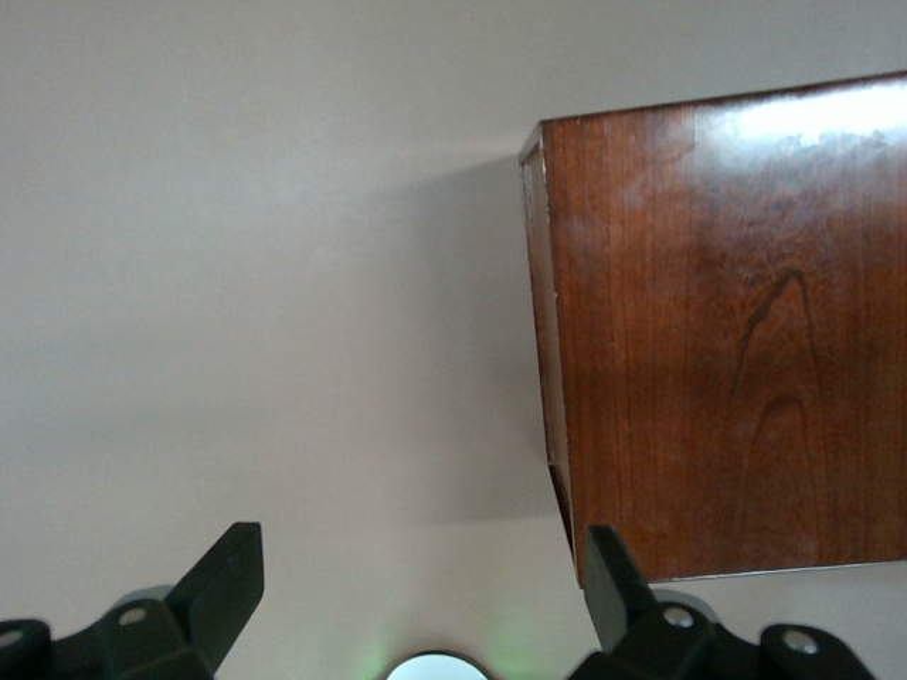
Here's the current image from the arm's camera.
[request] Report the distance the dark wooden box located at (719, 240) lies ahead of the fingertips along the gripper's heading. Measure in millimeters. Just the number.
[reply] 206
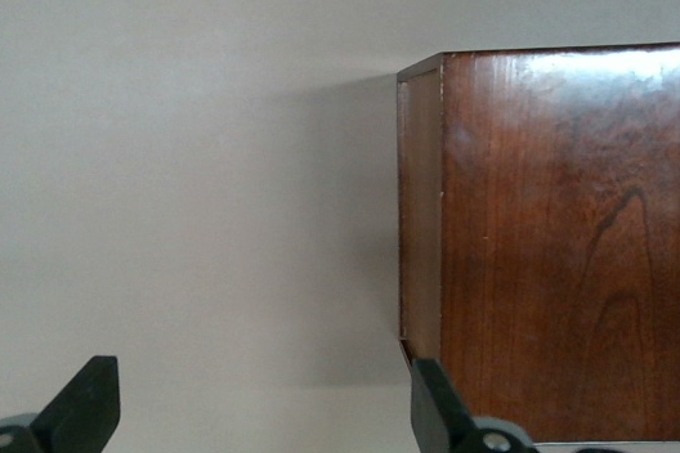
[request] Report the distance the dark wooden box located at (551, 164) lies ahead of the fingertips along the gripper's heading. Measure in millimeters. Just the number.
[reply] 244
